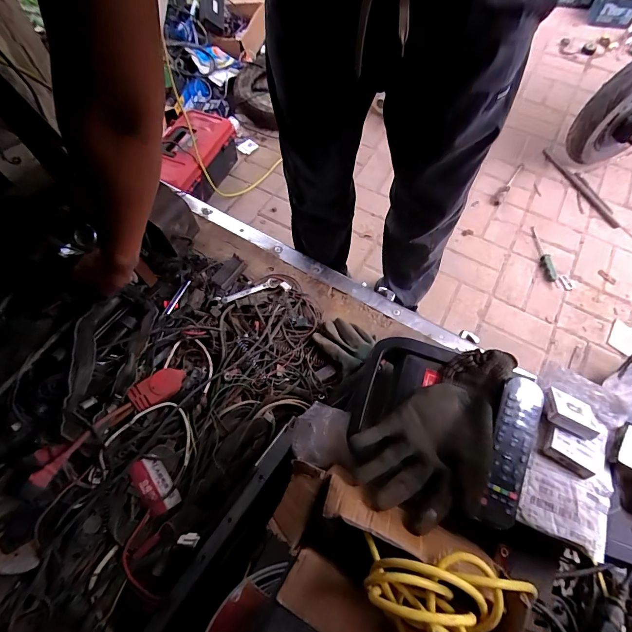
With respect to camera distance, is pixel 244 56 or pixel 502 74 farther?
pixel 244 56

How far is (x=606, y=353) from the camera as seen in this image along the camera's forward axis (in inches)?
40.70

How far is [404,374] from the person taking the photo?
1.470ft

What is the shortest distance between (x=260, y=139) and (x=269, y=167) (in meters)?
0.127

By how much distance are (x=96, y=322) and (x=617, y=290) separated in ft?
4.631

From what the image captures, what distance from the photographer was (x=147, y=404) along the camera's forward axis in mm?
590

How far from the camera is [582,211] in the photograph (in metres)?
1.258

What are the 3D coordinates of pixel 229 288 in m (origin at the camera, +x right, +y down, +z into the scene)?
(-0.183, -0.058, 0.766)

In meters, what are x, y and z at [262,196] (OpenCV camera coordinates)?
(-0.192, -0.430, 1.305)

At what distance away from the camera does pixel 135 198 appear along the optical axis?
44.4 centimetres

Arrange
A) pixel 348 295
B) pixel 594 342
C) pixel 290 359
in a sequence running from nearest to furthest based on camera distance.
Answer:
pixel 290 359, pixel 348 295, pixel 594 342

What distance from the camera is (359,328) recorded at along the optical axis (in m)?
0.725

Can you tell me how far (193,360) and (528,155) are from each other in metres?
1.438

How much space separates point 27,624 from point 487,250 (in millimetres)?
1359

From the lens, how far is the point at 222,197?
1.282 metres

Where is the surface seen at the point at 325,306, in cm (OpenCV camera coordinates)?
(1.9, -2.0, 75.3)

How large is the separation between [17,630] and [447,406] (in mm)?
660

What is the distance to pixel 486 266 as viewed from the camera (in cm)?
117.7

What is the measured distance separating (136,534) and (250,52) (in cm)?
175.2

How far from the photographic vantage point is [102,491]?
0.557m

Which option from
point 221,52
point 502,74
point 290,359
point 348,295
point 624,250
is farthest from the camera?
point 221,52

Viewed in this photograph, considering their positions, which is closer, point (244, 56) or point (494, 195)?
point (494, 195)

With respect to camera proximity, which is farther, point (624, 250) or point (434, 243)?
point (624, 250)
